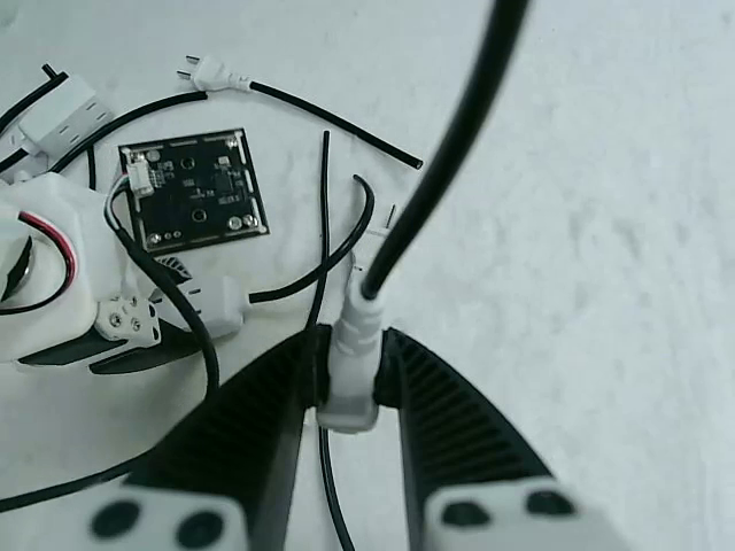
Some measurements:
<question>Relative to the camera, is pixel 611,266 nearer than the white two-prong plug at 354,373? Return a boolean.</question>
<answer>False</answer>
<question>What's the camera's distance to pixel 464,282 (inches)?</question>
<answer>Looking through the camera, pixel 464,282 is about 10 inches away.</answer>
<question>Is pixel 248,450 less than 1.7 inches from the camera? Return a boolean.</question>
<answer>False</answer>
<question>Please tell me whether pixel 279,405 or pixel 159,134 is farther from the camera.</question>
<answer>Of pixel 279,405 and pixel 159,134, the camera is farther from pixel 159,134.</answer>
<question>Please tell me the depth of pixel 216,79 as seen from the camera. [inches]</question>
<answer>Relative to the camera, pixel 216,79 sits at a depth of 13 inches.</answer>
